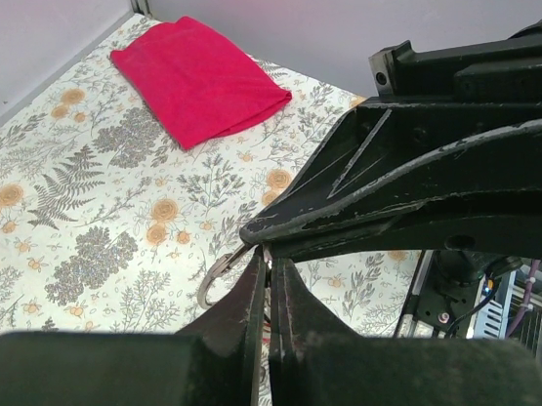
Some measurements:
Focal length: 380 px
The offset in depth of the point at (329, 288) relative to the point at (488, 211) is 394 mm.
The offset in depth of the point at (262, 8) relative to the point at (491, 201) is 608 mm.
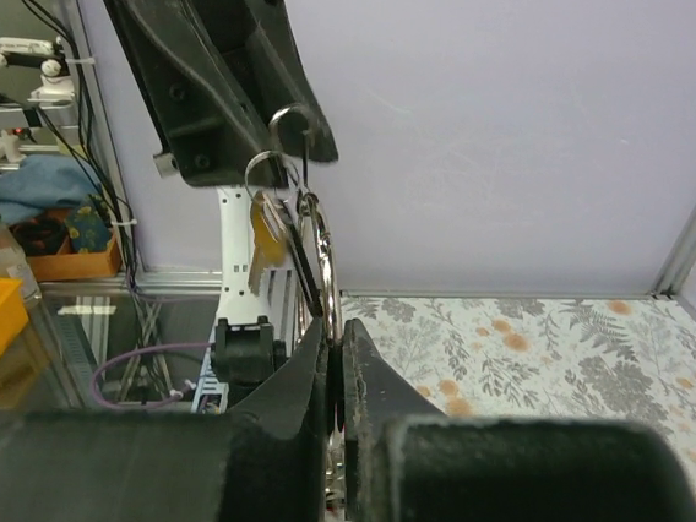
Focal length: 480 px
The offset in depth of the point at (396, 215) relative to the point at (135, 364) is 140 mm.
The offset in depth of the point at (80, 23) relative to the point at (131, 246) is -208 mm.
